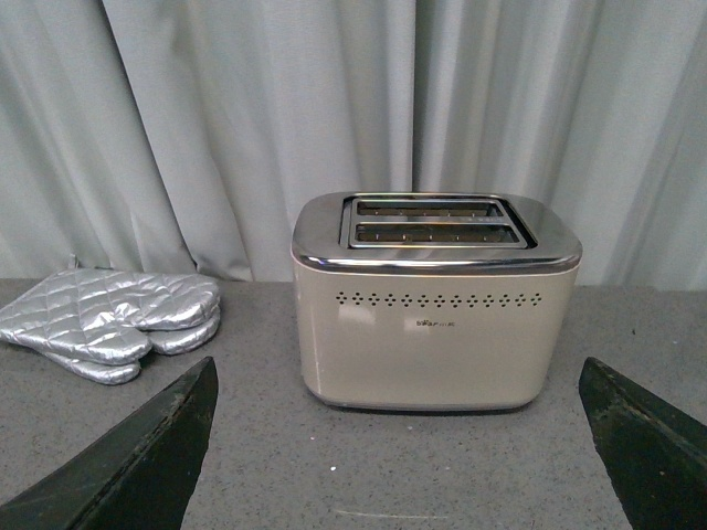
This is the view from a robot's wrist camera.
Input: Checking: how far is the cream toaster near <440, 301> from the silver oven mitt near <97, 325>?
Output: Just about 39.9 cm.
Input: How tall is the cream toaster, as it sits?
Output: Its top is 18.1 cm up.
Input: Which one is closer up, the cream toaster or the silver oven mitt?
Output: the cream toaster
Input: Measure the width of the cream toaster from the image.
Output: About 23.0 cm.
